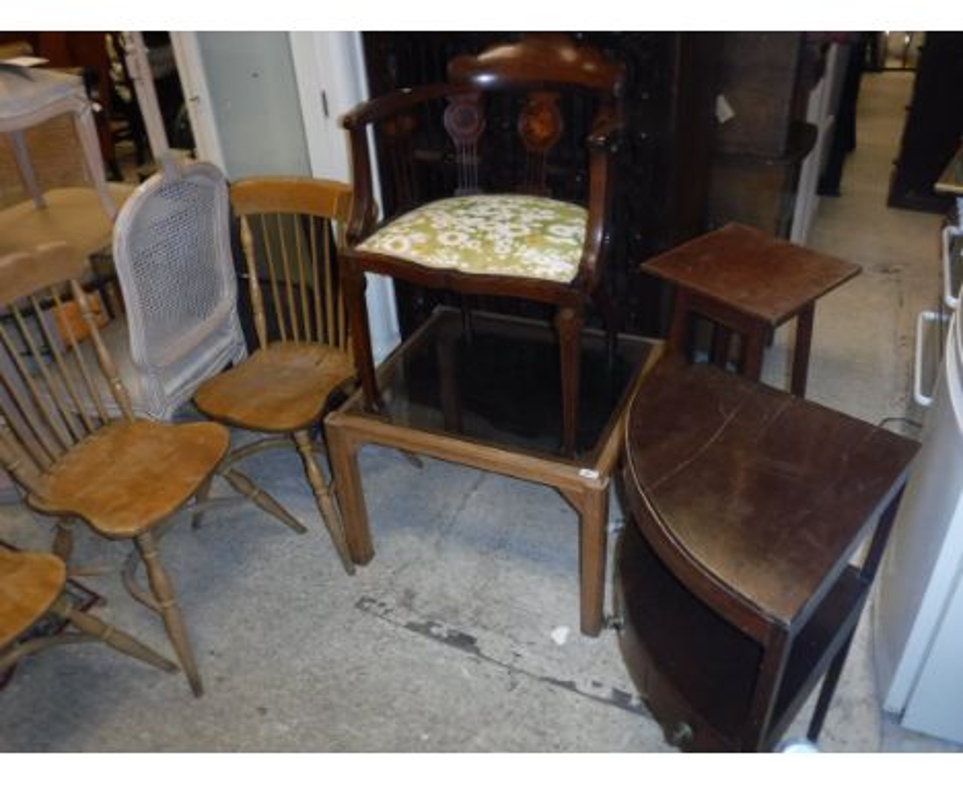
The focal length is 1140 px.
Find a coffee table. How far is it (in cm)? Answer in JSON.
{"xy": [498, 422], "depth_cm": 226.4}
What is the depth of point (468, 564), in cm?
245.5
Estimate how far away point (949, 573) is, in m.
1.86
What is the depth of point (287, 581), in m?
2.44
